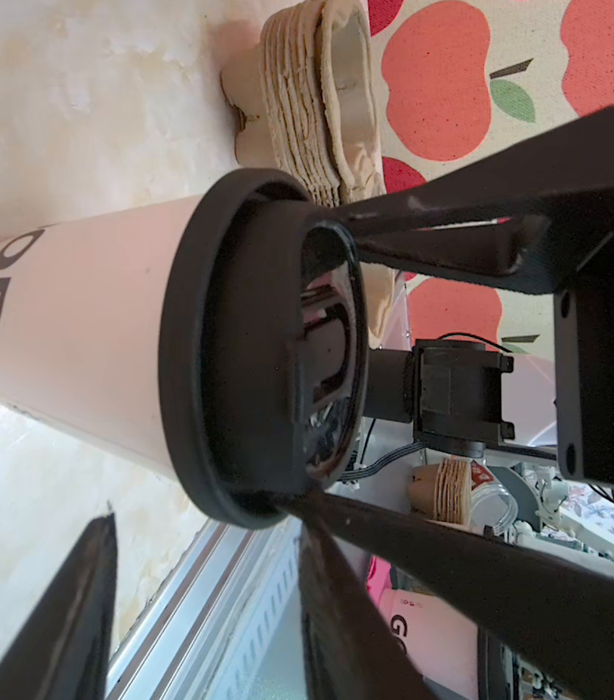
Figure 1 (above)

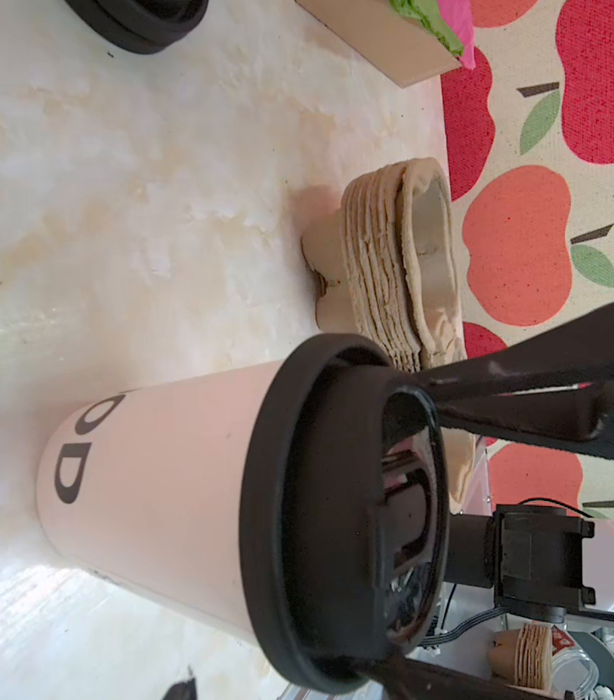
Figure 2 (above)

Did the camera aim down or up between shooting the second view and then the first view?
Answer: down
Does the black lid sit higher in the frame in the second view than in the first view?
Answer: no
